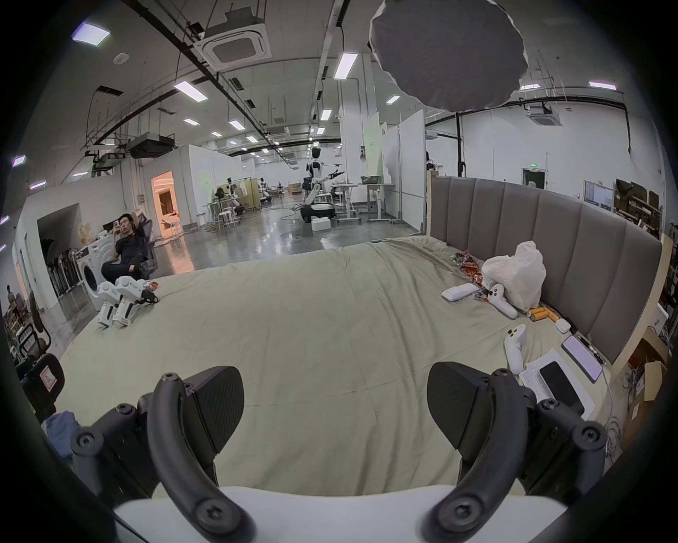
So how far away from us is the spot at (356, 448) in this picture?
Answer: ~22.4 cm
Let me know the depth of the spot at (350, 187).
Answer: ~389.7 cm
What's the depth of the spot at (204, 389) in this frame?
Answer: ~6.4 cm
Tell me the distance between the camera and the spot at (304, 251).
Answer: ~256.4 cm
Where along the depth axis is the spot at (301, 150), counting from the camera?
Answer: ~595.4 cm
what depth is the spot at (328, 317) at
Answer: ~52.3 cm
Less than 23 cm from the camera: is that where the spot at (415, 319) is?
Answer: no
